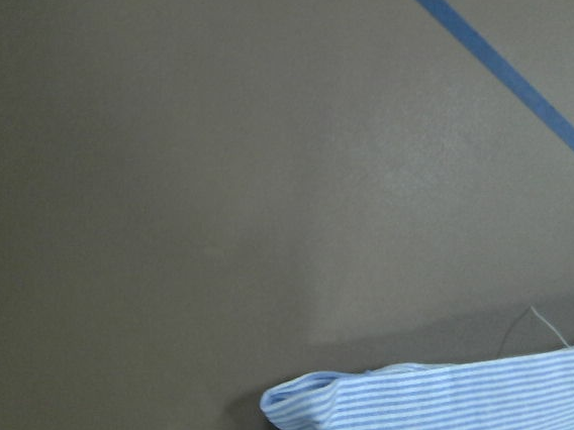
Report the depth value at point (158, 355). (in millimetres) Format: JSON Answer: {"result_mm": 160}
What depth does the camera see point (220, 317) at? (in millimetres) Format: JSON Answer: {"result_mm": 168}
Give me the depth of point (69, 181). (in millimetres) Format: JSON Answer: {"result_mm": 155}
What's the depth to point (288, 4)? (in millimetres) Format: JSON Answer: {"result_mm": 188}
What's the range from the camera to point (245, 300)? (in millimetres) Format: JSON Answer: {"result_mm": 172}
